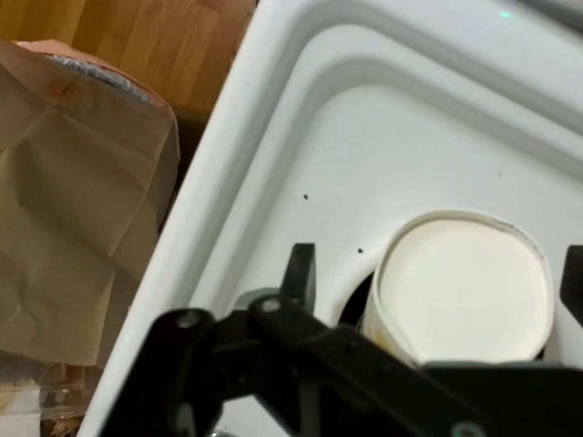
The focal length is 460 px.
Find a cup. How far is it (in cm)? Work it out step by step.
Location: (462, 293)
Endpoints: (371, 287), (553, 287)
Size in the image = 553 − 371 = 182 px
True size ≈ 6.0 cm
Depth = focal length × true size / size in the image = 460 × 6.0 / 182 = 15.2 cm
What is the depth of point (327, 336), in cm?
9.5
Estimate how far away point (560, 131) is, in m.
0.191
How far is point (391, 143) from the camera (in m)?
0.203
